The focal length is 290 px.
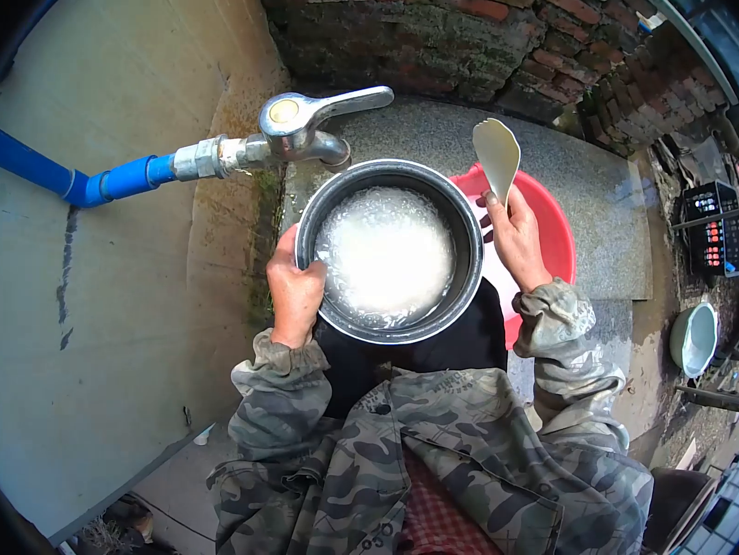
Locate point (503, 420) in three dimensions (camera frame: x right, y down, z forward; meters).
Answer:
(0.155, 0.167, 0.276)

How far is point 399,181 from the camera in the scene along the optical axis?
1.344ft

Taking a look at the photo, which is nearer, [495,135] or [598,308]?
[495,135]

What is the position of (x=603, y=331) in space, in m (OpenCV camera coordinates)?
(0.802, 0.182, 0.723)

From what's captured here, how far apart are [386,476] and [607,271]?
3.268ft

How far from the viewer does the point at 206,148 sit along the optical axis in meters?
0.146

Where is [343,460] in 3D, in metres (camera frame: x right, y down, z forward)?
(-0.028, 0.183, 0.244)

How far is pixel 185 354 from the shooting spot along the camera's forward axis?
31.5 centimetres

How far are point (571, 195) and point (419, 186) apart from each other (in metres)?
0.705

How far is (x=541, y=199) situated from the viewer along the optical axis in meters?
0.586

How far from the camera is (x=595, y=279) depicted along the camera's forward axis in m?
0.741

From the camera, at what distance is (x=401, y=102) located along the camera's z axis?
2.459 feet

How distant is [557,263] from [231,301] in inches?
28.20

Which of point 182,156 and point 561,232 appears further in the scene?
point 561,232

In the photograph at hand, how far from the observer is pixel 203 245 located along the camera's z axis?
373 mm

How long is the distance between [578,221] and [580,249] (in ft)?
0.314

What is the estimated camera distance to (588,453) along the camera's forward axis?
0.574 ft

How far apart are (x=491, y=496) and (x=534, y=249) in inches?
9.93

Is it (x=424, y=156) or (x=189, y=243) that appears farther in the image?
(x=424, y=156)

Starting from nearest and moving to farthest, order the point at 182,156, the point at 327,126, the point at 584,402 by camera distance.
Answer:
the point at 182,156
the point at 584,402
the point at 327,126

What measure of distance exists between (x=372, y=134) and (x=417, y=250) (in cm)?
48.7

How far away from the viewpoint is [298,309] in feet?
0.970

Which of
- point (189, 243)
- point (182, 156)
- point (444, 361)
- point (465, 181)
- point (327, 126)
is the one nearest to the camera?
point (182, 156)
